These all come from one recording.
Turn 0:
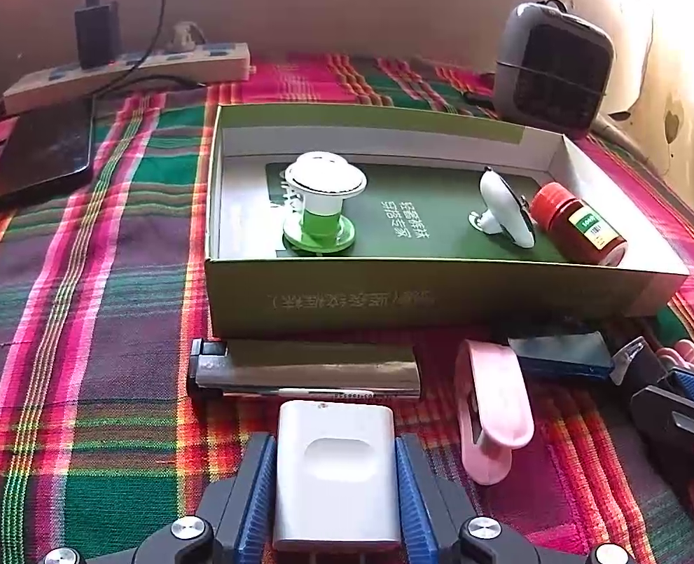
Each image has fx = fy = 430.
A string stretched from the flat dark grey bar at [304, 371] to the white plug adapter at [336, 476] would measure 1.7 inches.
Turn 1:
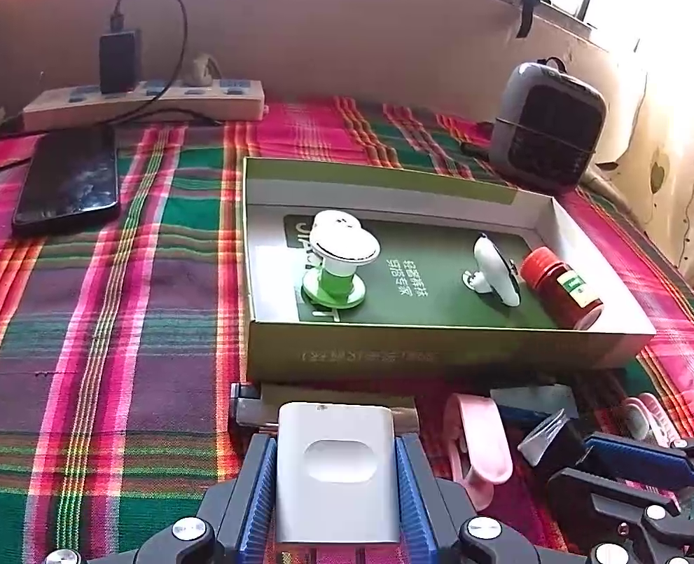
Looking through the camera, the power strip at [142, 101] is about 14.3 inches away.
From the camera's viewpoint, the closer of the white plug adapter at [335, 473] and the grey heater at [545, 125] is the white plug adapter.
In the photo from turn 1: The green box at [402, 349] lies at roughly 7.0 inches from the camera.
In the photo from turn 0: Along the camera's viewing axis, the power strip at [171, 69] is 13.8 inches out.
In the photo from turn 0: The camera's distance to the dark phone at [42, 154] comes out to 9.1 inches.
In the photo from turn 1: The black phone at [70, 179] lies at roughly 10.2 inches from the camera.
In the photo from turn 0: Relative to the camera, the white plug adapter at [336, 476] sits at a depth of 4.0 inches.
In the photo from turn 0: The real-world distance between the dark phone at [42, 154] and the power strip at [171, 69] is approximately 6.7 inches.
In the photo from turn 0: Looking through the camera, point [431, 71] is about 19.9 inches away.
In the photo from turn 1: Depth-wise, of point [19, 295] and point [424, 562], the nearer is point [424, 562].
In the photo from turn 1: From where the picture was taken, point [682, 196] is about 20.2 inches away.
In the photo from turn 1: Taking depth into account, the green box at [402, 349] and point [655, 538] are 4.9 inches apart.
